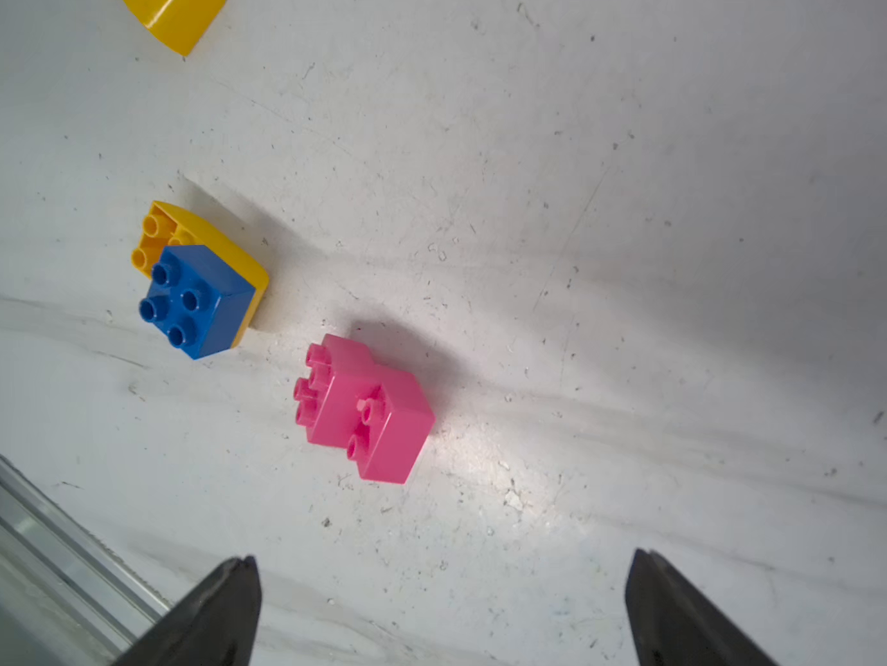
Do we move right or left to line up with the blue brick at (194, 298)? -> left
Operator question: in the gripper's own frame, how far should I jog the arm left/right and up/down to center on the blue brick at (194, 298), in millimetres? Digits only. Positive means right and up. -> [-97, 24]
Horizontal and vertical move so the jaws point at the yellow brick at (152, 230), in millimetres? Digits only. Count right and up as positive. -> [-129, 40]
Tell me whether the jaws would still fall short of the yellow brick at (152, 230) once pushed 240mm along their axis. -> No
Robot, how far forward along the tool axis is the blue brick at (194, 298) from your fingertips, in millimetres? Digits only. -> 94
